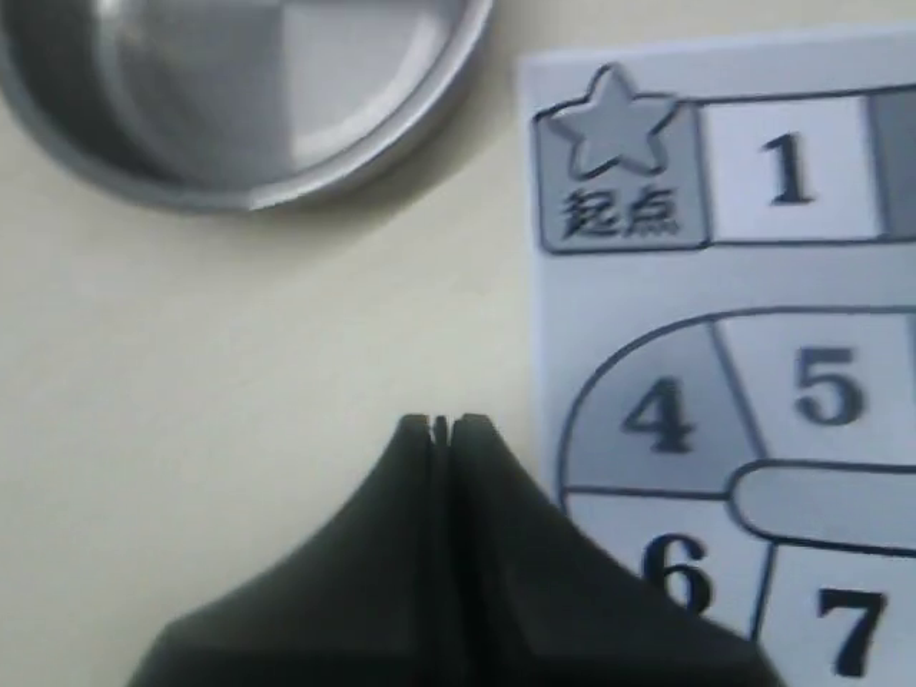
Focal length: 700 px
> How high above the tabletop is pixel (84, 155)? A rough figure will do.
It's 4 cm up.
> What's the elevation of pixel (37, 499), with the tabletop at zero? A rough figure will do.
It's 0 cm up.
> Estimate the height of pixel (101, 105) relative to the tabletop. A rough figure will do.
It's 2 cm up.
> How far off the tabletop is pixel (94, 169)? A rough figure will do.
It's 5 cm up.
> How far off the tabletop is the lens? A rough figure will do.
It's 22 cm up.
